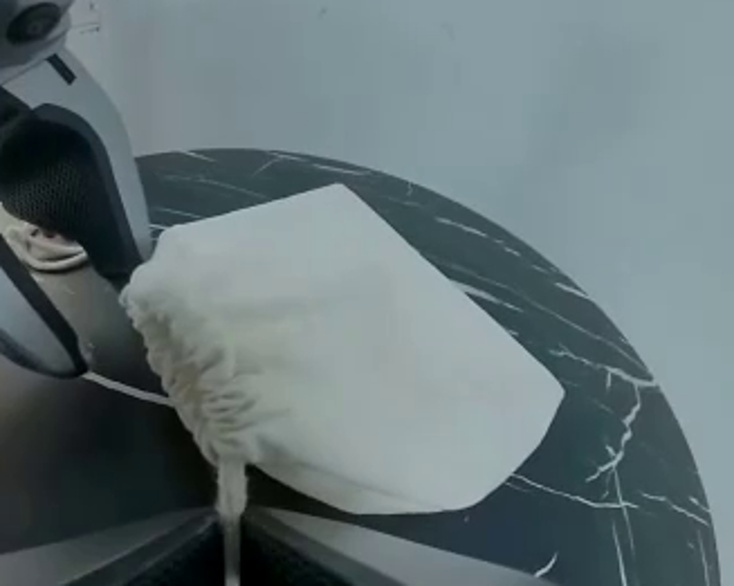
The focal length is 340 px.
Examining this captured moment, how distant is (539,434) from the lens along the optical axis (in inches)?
9.21

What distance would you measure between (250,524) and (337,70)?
61.9 cm

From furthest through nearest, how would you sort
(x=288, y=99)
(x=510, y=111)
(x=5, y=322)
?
(x=510, y=111) → (x=288, y=99) → (x=5, y=322)

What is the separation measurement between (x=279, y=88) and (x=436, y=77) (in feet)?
0.999

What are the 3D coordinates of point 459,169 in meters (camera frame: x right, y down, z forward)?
(0.207, -0.265, 0.767)

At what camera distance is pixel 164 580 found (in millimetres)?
50

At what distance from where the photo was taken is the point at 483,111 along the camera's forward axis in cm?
71.9

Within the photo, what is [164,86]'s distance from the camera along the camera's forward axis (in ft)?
1.308

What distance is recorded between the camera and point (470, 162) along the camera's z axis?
0.774 meters

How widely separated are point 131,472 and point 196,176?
31.4 cm

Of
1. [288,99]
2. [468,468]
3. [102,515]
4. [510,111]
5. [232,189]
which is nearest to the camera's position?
[102,515]

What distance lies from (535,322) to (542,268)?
0.500 ft

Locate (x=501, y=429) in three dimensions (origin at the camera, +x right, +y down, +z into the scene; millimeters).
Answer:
(90, 83, 214)

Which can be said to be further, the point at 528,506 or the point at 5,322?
the point at 528,506

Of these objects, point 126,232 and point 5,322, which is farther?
point 126,232

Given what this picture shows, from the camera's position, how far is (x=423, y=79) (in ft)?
2.014

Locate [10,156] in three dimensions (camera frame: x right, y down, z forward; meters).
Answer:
(-0.136, -0.066, 0.084)

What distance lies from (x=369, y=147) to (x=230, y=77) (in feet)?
0.905

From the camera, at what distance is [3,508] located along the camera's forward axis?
6.5 cm

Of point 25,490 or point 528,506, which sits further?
point 528,506

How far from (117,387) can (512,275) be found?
41.4 centimetres

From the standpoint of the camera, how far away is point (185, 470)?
0.121m

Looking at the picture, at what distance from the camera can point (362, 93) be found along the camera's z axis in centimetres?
57.2
